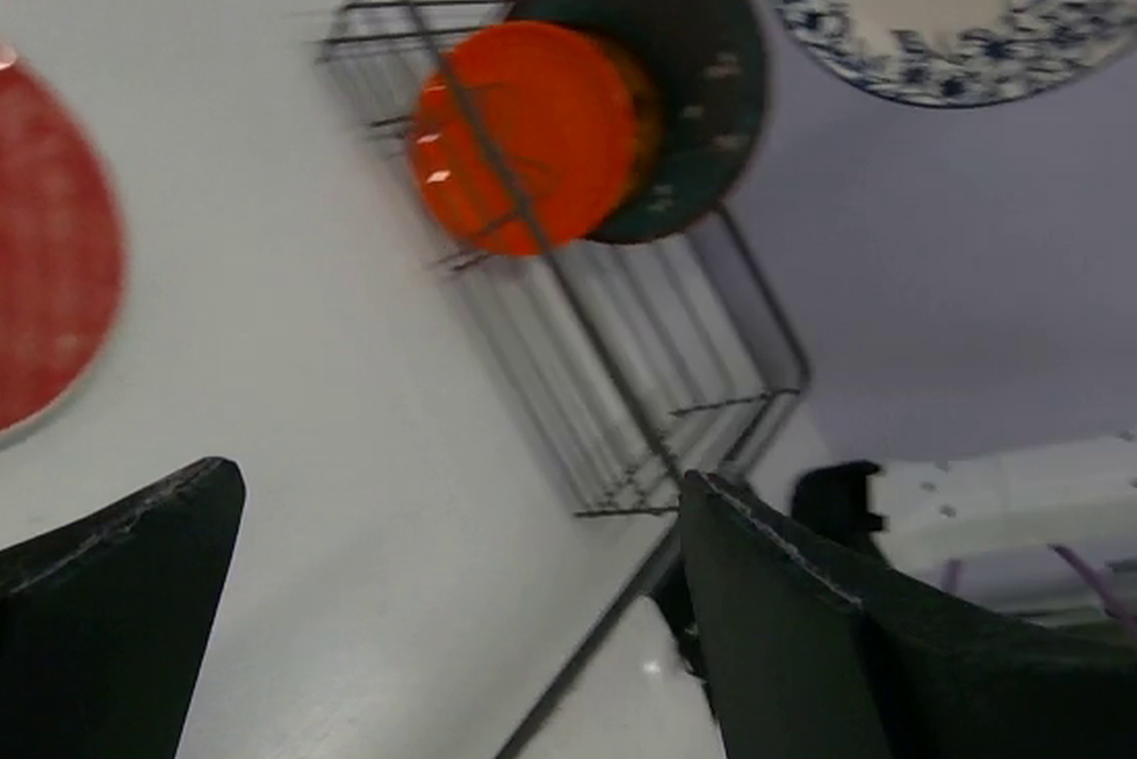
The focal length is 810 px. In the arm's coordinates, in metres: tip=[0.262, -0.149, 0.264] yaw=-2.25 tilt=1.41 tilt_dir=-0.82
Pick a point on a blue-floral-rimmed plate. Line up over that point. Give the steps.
Blue-floral-rimmed plate: at (955, 1)
Spot straight below the gripper: (52, 652)
Offset right in the picture ~ 0.289 m
Offset up in the picture ~ 0.338 m
Picture right, in the arm's axes = (cos(yaw), sin(yaw)) = (cos(-2.25), sin(-2.25)) = (-0.628, -0.778)
Picture up, in the arm's axes = (-sin(yaw), cos(yaw)) = (0.778, -0.628)
Move = offset right * picture right + offset up * picture up = 0.289 * (-0.628, -0.778) + 0.338 * (0.778, -0.628) = (0.081, -0.437) m
Goal = tip + move = (0.262, -0.149) + (0.081, -0.437) = (0.343, -0.586) m
Distance to move = sqrt(0.081**2 + (-0.437)**2) = 0.444 m
Lined up to begin with (within 0.02 m)? 0.444 >= 0.02, so no
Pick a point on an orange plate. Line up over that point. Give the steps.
Orange plate: at (554, 99)
Spot straight below the gripper: (52, 652)
Offset right in the picture ~ 0.190 m
Offset up in the picture ~ 0.357 m
Picture right, in the arm's axes = (cos(yaw), sin(yaw)) = (cos(-2.25), sin(-2.25)) = (-0.628, -0.778)
Picture up, in the arm's axes = (-sin(yaw), cos(yaw)) = (0.778, -0.628)
Move = offset right * picture right + offset up * picture up = 0.190 * (-0.628, -0.778) + 0.357 * (0.778, -0.628) = (0.158, -0.372) m
Goal = tip + move = (0.262, -0.149) + (0.158, -0.372) = (0.420, -0.521) m
Distance to move = sqrt(0.158**2 + (-0.372)**2) = 0.404 m
Lined up to begin with (within 0.02 m)? 0.404 >= 0.02, so no
